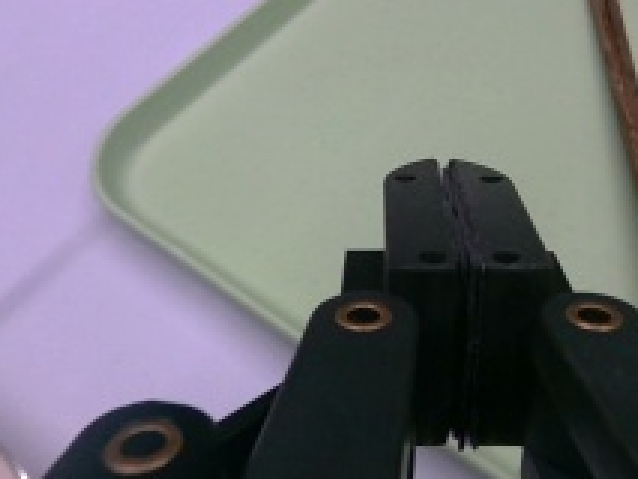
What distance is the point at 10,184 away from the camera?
26.2 cm

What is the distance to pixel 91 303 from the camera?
0.736ft

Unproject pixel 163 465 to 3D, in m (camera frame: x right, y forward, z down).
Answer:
(-0.014, 0.061, 0.021)

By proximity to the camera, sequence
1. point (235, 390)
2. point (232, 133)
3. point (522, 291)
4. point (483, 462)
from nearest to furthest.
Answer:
point (522, 291) < point (483, 462) < point (235, 390) < point (232, 133)

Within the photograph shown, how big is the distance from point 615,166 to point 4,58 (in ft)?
0.870

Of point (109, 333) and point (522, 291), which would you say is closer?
point (522, 291)

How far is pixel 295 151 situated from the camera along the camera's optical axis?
0.247 m

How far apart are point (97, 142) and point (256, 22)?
84 millimetres

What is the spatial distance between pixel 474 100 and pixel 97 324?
156 mm

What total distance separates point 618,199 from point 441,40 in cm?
10.4

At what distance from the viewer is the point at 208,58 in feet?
0.881

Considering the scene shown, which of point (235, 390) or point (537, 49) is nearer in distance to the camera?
point (235, 390)

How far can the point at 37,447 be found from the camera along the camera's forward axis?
198 millimetres

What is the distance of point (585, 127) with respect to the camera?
9.06 inches

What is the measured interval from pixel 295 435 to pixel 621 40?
0.246 m

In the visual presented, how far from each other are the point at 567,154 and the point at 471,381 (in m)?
0.162

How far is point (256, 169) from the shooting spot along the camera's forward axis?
0.802ft

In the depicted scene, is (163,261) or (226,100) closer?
(163,261)

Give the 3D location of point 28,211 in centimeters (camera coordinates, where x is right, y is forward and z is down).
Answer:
(-10.5, 25.3, -1.0)

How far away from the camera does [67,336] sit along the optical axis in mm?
219

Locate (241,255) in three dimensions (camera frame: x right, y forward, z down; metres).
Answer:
(-0.025, 0.223, 0.006)

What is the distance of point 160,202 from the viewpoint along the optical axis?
0.797ft

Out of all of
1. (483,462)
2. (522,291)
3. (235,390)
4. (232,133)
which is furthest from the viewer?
(232,133)
